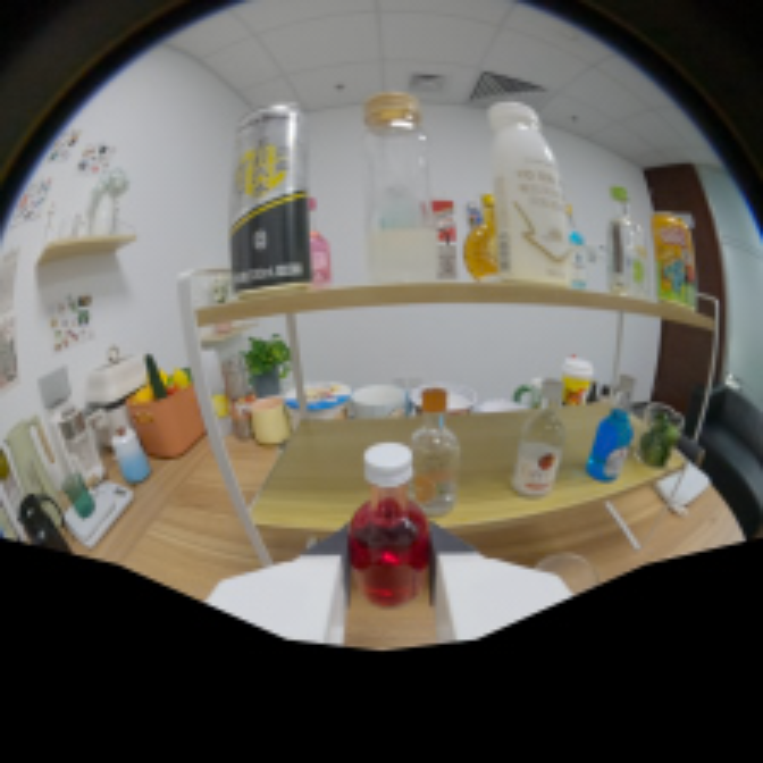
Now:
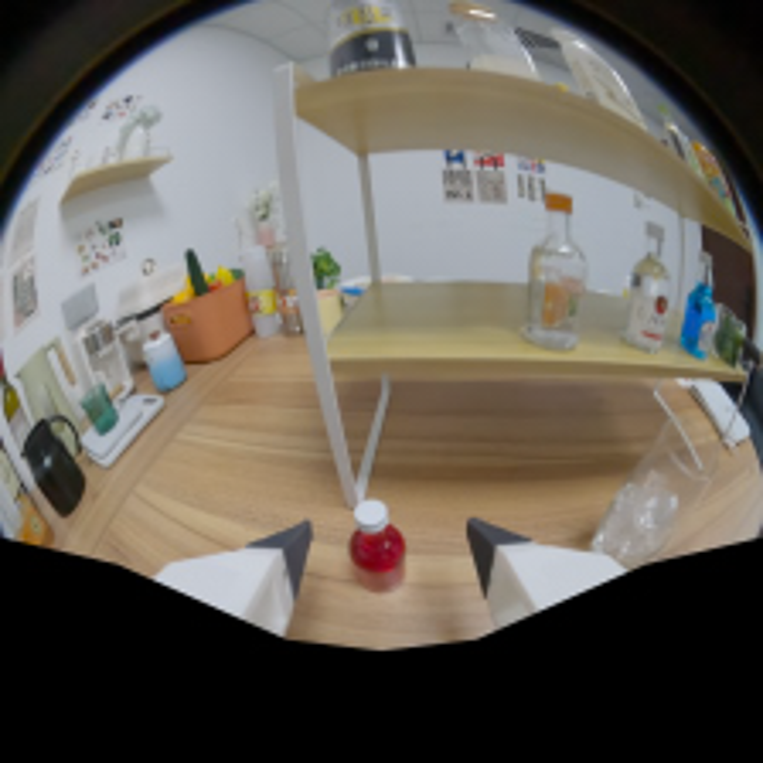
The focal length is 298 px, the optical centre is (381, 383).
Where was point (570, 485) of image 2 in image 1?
hidden
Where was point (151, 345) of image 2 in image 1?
[118, 441]
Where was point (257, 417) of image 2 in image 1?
[213, 523]
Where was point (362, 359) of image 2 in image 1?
[279, 526]
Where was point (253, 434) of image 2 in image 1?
[211, 539]
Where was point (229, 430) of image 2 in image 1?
[191, 534]
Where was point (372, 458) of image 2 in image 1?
hidden
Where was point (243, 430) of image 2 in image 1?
[203, 535]
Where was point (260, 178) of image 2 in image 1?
[220, 258]
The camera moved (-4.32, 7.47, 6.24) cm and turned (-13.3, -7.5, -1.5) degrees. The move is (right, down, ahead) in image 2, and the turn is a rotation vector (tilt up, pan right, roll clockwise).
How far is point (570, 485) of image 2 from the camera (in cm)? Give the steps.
Same point in image 1: hidden, so can't triangulate
Depth by eye ≈ 24.9 cm
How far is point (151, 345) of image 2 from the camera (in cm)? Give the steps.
Same point in image 1: (118, 441)
Lens distortion: too large to triangulate
Depth by eye ≈ 44.6 cm
